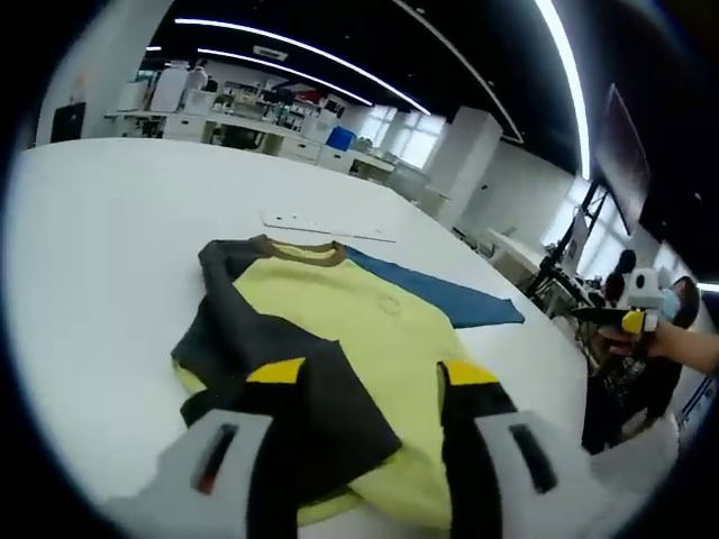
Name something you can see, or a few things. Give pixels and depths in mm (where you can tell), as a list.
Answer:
- yellow long-sleeved shirt (360, 319): 265 mm
- chest emblem (390, 304): 314 mm
- white table (101, 258)
- folded dark sleeve (281, 336): 188 mm

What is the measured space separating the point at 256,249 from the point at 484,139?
15.985 feet

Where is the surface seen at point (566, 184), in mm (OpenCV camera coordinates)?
(4101, -1632, 3463)

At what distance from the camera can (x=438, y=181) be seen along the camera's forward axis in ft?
14.303

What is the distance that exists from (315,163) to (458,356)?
93.24 inches

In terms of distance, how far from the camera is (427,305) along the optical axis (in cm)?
34.4

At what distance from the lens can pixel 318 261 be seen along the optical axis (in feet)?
1.074

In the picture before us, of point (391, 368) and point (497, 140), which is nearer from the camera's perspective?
point (391, 368)

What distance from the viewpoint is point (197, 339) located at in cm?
13.8

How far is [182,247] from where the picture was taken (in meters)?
0.227

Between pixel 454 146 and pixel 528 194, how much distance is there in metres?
1.935

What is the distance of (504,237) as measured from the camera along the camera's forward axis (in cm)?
240.5

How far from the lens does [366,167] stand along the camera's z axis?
3.214 metres

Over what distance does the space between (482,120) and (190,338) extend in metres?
5.012

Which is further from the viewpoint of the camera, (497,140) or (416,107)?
(416,107)

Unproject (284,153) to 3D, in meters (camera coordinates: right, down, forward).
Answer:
(-0.822, -1.058, 2.010)

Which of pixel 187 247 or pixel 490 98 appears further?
pixel 490 98

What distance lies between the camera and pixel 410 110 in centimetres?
555.2
